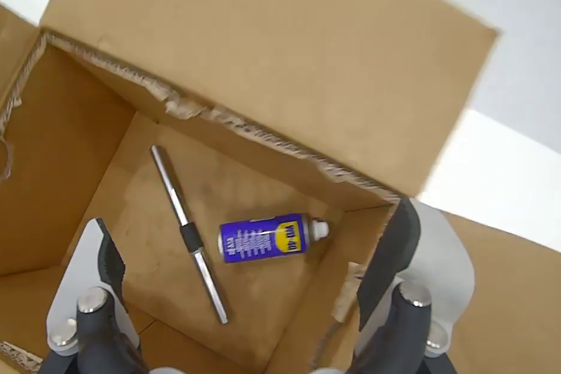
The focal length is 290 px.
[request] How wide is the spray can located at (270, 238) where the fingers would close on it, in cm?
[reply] roughly 4.0 centimetres
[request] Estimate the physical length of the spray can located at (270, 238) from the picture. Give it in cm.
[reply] roughly 9.6 centimetres
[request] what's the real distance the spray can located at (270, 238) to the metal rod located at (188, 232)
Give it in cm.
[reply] roughly 9.8 centimetres
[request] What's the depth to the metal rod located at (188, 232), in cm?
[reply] roughly 33.0 centimetres
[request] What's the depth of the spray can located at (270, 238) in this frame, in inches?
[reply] roughly 11.6 inches
